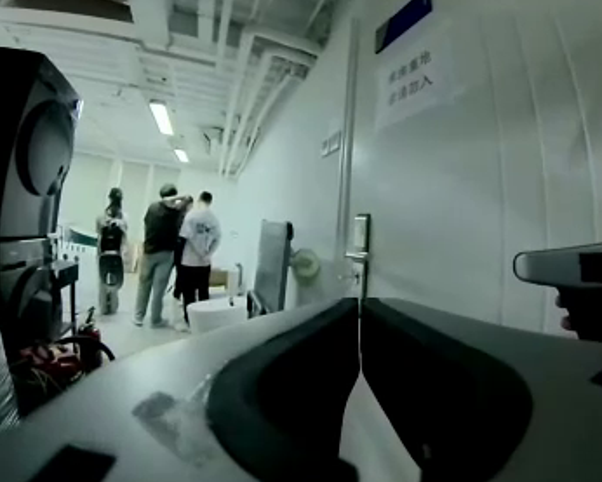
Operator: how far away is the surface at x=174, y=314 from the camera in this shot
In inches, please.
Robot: 144.0 in
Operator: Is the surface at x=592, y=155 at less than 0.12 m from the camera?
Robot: No
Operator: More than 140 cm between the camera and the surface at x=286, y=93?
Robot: Yes
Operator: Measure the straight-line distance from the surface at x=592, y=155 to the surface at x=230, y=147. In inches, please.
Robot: 154.0 in
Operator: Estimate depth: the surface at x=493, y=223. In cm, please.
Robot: 40.8 cm
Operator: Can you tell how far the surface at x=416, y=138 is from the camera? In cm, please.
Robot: 59.1 cm
